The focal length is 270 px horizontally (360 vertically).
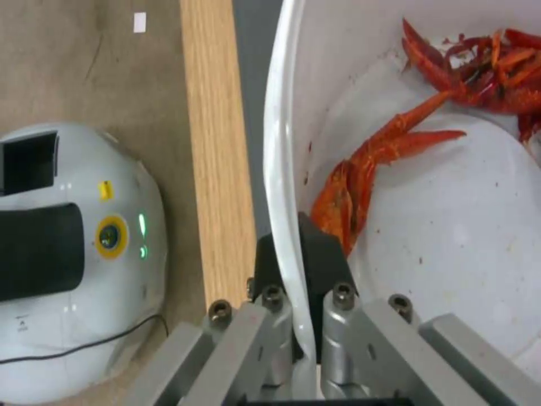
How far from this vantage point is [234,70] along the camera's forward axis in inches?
7.26

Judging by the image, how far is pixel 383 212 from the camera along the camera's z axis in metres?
0.171

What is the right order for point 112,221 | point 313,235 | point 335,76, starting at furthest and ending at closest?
point 112,221, point 335,76, point 313,235

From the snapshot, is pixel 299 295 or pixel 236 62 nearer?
pixel 299 295

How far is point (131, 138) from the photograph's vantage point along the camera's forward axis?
0.995 m

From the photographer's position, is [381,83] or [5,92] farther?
[5,92]

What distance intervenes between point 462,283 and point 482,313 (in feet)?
0.055

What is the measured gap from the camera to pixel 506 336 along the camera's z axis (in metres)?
0.162

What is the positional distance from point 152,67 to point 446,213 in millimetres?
1084

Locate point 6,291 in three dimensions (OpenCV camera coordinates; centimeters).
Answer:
(-63.7, 15.6, 65.0)

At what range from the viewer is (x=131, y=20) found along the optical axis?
1.036 metres

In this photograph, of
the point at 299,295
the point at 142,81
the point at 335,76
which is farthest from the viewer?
the point at 142,81

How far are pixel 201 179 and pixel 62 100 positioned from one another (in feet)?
3.821

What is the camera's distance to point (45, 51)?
1.045 meters

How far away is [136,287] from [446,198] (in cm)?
76.2

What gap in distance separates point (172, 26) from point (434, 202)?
110.3cm

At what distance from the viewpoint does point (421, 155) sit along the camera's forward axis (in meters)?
0.171

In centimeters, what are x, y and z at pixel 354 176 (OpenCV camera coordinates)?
(4.9, -1.2, 16.3)

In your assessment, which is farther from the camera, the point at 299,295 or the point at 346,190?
the point at 346,190

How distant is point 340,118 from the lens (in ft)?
0.549

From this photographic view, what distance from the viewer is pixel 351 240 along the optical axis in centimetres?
16.3

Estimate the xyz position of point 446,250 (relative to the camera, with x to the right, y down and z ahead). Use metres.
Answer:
(0.109, 0.021, 0.169)

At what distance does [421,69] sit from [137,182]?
0.786 metres
